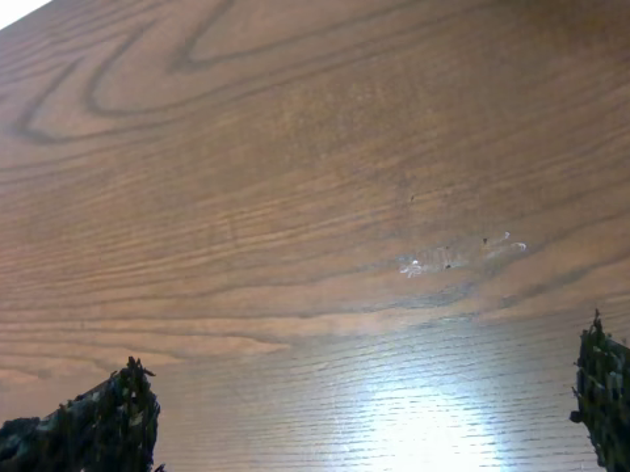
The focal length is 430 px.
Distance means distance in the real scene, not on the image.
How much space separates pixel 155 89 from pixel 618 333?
38.6 cm

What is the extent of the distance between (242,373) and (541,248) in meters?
0.243

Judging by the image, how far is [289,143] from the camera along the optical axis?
32.0 centimetres

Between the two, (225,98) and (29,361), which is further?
(29,361)

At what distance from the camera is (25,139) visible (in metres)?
0.437

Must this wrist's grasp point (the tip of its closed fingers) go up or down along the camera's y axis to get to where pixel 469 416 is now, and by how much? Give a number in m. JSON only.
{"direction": "down", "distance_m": 0.086}

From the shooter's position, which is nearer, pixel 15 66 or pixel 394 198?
pixel 394 198

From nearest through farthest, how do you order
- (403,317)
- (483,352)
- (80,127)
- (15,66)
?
1. (483,352)
2. (403,317)
3. (80,127)
4. (15,66)

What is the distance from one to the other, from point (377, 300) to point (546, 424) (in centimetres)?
13.2

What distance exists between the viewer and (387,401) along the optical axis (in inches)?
11.77

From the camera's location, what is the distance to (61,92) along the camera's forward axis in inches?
16.27

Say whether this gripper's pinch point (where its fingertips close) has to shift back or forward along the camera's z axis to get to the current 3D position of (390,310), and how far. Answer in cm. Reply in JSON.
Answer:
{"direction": "forward", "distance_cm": 20.0}

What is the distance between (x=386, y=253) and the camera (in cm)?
29.4

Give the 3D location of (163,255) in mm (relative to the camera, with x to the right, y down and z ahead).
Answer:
(-128, 16, 374)

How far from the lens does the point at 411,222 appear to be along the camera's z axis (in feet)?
0.937

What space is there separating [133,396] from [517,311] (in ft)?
0.778

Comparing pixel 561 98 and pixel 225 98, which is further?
pixel 225 98

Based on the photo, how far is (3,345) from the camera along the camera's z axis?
1.533ft

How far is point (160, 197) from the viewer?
1.220ft

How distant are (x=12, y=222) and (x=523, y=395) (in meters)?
0.490

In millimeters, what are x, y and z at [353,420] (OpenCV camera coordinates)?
(29, 135, 310)

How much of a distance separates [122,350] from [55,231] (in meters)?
0.134

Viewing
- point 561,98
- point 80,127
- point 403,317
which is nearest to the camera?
point 561,98

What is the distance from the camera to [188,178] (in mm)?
359

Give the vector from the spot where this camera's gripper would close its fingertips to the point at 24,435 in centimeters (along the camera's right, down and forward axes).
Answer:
(-5.1, -0.5, -2.8)

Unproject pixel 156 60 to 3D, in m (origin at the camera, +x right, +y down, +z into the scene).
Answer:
(-0.132, -0.147, 0.366)

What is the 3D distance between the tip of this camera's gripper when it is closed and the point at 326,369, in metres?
0.232
